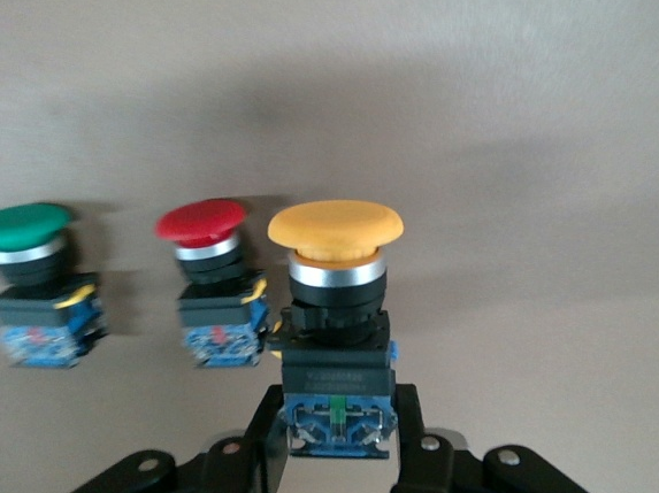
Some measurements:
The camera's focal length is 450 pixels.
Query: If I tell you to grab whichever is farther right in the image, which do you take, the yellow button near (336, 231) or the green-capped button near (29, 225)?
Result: The yellow button.
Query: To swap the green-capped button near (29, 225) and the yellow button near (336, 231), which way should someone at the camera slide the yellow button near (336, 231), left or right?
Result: Left.
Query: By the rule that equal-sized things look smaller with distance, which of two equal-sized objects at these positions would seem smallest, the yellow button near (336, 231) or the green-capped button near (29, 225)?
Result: The green-capped button.
